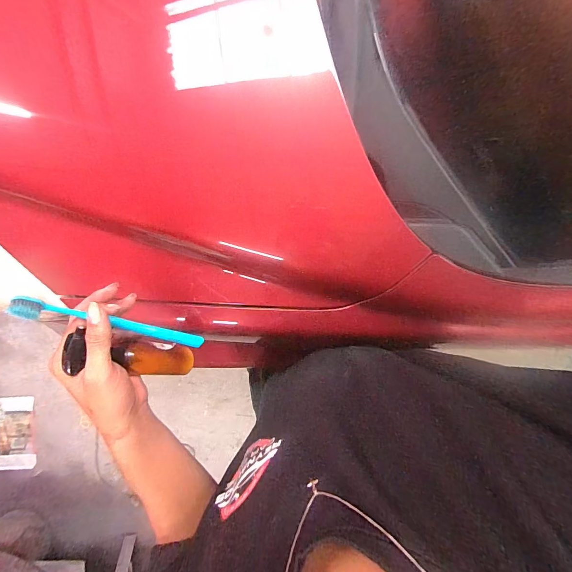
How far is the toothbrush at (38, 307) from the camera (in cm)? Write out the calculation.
Opposite edges: (8, 305), (203, 338)
Actual size parallel to the image plane ≈ 19.2 cm
Apparent size = √((203 - 8)² + (338 - 305)²) = 198 px
Focal length ≈ 330 px
Depth = focal length × actual size / apparent size = 330 × 19.2 / 198 = 32.0 cm
